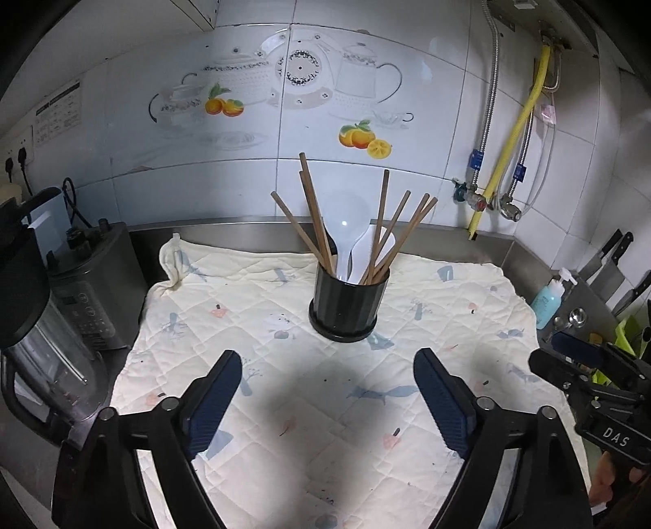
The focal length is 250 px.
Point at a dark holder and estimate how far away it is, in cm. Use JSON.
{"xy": [342, 311], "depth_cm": 34.6}
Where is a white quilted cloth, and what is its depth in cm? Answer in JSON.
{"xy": [328, 438], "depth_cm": 25.7}
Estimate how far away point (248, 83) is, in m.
0.285
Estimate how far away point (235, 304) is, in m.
0.409
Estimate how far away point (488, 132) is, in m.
0.383
